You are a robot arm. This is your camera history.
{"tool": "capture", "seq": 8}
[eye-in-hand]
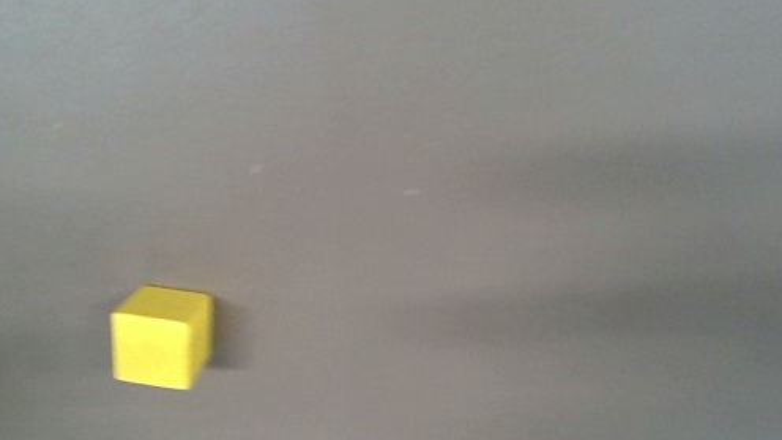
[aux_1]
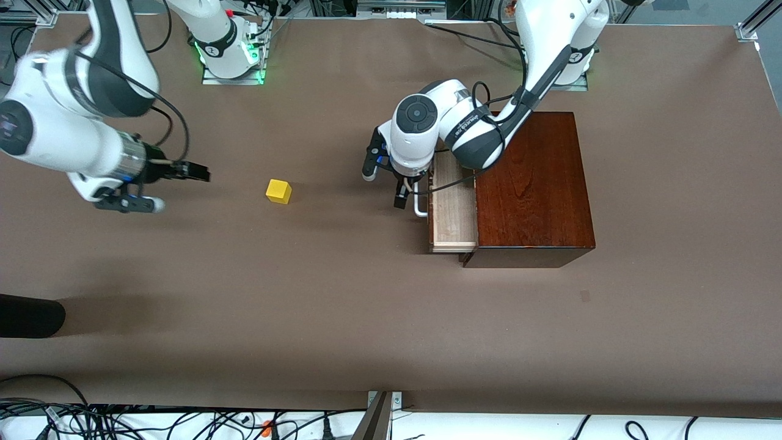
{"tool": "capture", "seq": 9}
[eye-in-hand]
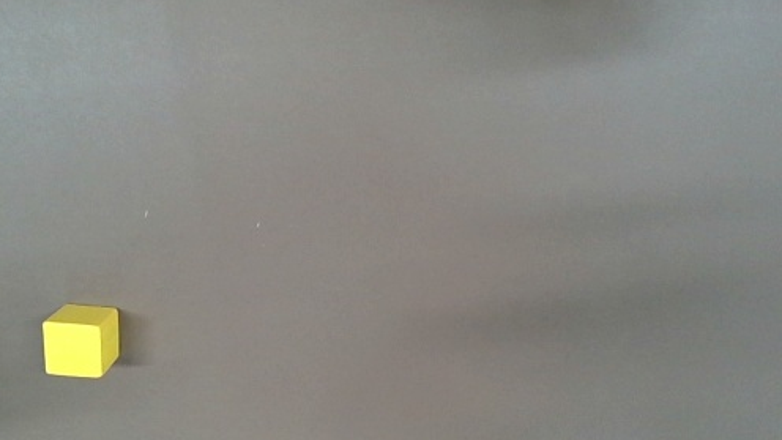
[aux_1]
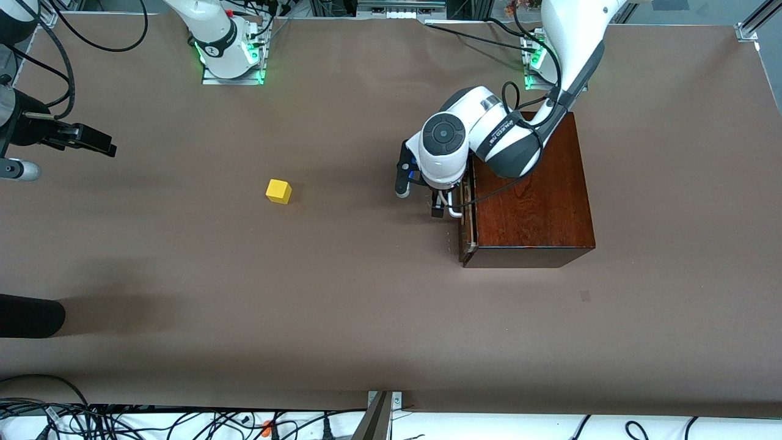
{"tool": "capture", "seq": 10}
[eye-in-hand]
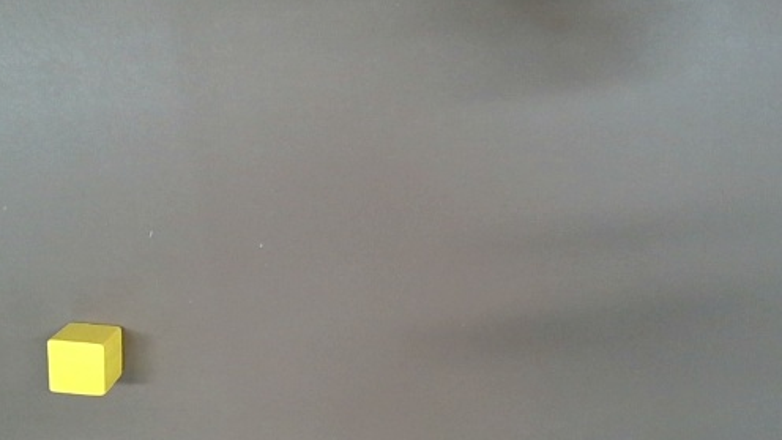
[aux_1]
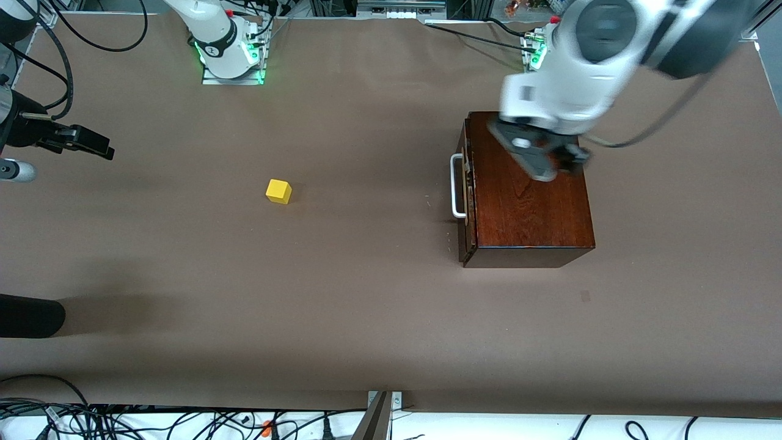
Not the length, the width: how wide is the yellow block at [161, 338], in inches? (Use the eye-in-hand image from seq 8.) 2.7 inches
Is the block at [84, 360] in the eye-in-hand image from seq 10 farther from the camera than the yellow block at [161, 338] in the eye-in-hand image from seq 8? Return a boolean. true
